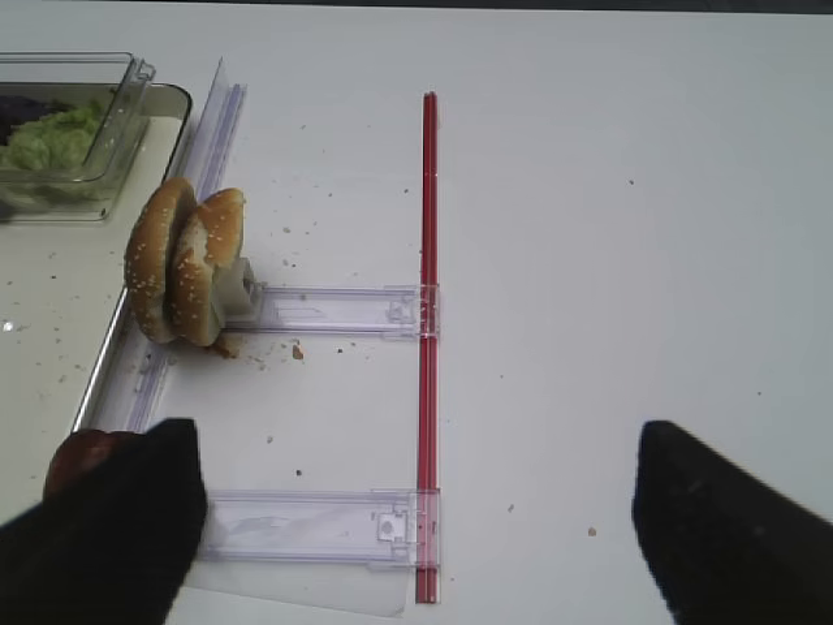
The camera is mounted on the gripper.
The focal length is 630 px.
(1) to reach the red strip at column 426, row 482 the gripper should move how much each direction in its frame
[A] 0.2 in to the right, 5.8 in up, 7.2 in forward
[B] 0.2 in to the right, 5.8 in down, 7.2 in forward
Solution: [B]
